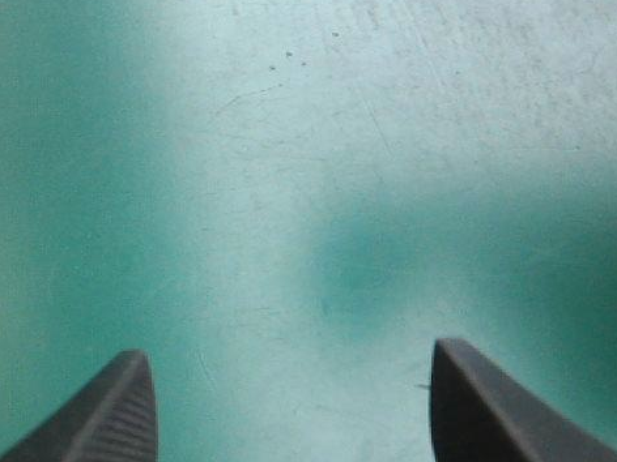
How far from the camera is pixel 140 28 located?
13.99 inches

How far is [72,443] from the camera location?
0.274ft

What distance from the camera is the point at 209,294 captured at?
27.3cm

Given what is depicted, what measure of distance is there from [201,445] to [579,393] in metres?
0.15

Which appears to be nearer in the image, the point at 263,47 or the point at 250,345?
the point at 250,345

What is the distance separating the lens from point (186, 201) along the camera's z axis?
11.68 inches

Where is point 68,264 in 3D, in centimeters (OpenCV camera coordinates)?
(-10.4, 1.4, 27.7)

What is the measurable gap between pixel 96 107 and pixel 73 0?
8.4 centimetres

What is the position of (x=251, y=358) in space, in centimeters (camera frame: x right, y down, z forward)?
(-2.3, 5.1, 25.9)

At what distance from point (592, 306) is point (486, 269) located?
0.04 m

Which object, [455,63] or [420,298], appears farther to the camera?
[455,63]

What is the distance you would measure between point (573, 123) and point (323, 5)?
150 millimetres

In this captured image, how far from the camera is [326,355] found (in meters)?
0.26

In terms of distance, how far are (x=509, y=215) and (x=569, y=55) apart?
11.4cm

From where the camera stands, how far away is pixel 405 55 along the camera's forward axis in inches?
13.78

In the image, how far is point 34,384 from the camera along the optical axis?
250mm

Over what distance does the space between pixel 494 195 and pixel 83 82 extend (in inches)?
8.43

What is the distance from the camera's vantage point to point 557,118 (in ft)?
1.08

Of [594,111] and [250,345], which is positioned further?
[594,111]

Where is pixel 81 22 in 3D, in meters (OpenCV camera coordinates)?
(-0.126, -0.116, 0.356)

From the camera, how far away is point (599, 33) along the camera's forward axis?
1.188ft
